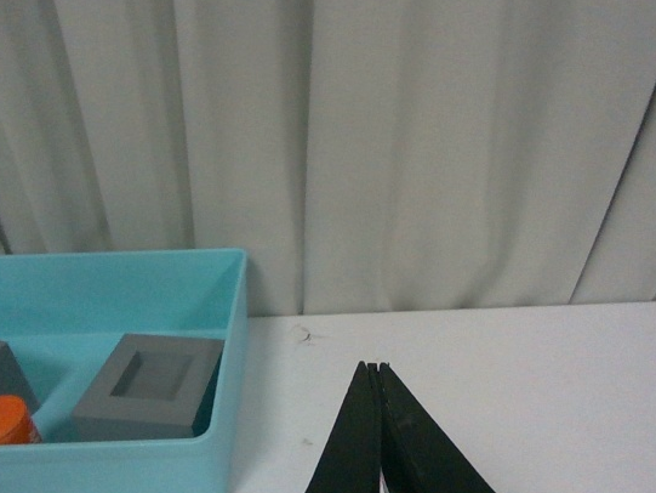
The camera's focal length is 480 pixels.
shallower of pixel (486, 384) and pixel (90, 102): pixel (90, 102)
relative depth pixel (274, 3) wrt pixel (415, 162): -8 cm
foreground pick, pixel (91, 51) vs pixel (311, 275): pixel (91, 51)
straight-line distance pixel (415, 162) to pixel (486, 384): 23 cm
